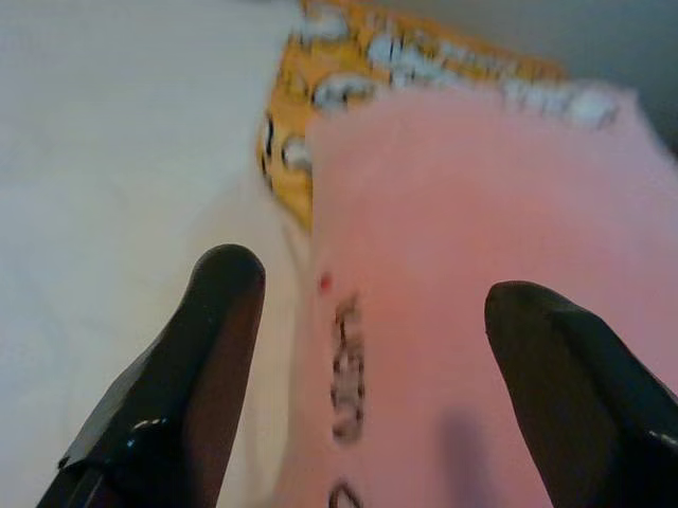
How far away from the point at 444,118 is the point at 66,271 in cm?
27.3

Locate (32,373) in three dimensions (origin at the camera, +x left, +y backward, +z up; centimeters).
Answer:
(17.7, -24.3, -6.5)

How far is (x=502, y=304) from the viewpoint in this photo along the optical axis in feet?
0.32

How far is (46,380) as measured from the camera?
0.24 meters

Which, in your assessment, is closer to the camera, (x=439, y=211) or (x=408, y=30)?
(x=439, y=211)

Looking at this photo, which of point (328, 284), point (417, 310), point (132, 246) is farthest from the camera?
point (132, 246)

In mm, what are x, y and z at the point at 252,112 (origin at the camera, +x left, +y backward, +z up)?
(116, -543, 182)

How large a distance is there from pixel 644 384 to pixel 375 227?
160mm

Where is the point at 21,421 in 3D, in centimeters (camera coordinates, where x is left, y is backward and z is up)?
(16.9, -22.5, -8.5)

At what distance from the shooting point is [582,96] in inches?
11.34

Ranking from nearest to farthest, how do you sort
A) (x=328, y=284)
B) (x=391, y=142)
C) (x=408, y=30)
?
(x=328, y=284) → (x=391, y=142) → (x=408, y=30)

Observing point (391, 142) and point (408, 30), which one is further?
point (408, 30)

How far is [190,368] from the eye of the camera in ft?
0.21

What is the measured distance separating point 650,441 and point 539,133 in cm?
22.6

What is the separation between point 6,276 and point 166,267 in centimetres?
9.8

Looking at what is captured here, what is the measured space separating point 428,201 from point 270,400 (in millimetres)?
155

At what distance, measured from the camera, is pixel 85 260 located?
309 mm

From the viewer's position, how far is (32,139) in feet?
1.29

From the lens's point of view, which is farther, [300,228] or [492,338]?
[300,228]

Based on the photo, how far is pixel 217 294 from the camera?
0.08 metres

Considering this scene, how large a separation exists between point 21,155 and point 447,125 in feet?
1.19

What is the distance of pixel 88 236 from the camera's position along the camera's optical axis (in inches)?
12.84

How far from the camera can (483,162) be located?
23.1cm
